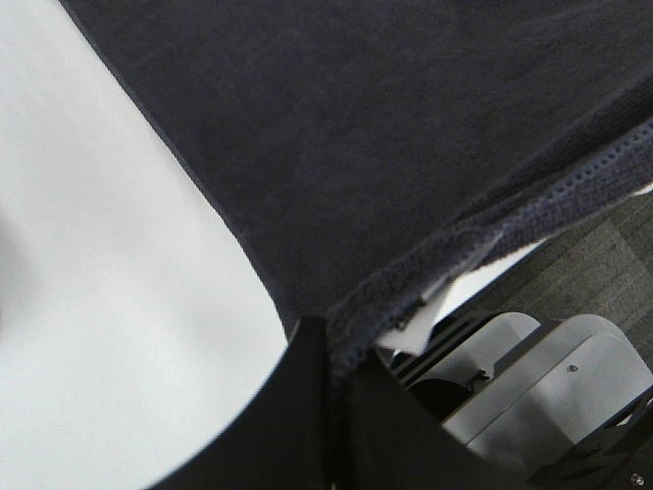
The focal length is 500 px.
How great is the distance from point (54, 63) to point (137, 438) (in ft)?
0.940

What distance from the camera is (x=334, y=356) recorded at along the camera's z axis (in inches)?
3.85

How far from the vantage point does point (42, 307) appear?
1.195ft

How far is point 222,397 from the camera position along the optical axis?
0.377 m

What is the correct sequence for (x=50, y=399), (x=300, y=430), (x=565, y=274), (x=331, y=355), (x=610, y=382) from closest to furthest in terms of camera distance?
(x=300, y=430)
(x=331, y=355)
(x=50, y=399)
(x=610, y=382)
(x=565, y=274)

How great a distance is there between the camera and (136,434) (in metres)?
0.364

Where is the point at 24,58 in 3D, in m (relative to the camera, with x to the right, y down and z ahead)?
(-0.228, -0.125, 0.386)

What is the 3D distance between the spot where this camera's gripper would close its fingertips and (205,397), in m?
0.286

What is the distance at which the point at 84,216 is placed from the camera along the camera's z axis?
0.377 meters

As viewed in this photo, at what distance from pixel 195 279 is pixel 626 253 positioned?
1.325m

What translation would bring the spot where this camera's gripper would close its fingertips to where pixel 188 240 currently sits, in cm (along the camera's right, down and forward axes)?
(-10.5, -1.8, 26.7)

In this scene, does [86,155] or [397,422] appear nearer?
[397,422]

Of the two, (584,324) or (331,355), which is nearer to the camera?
(331,355)

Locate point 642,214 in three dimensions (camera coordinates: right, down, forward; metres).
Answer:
(0.860, -0.021, 1.377)

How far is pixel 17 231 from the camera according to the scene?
368 mm

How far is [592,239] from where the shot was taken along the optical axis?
1341 mm

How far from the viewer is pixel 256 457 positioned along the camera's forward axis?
6.5 cm

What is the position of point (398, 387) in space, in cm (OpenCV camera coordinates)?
(1.3, 2.8, 8.6)

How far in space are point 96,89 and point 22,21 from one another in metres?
0.075

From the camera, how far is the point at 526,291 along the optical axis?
129.1 centimetres

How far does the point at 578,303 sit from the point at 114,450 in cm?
124.6

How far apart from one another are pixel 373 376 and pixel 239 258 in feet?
1.024

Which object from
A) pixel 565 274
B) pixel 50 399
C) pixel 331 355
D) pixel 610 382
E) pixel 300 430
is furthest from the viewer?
pixel 565 274

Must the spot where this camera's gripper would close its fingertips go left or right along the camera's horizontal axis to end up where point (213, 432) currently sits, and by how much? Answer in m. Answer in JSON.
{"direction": "left", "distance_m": 0.081}

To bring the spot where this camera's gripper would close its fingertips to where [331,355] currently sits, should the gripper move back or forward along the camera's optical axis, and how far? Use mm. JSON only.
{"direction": "back", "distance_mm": 22}

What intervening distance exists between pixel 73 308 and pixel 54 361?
0.038 meters

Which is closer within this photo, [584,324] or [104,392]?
[104,392]
